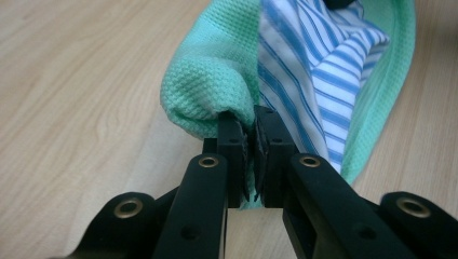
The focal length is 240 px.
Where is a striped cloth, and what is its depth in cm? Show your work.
Location: (322, 46)
Opposite edges: (258, 52), (359, 90)
Size in the image = sqrt((359 - 258)^2 + (90 - 52)^2) = 108 px
Physical size ≈ 5.4 cm
Depth = focal length * physical size / size in the image = 240 * 5.4 / 108 = 12.0 cm
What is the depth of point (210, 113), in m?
0.10
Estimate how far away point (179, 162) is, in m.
0.16
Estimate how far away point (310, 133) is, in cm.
10.6
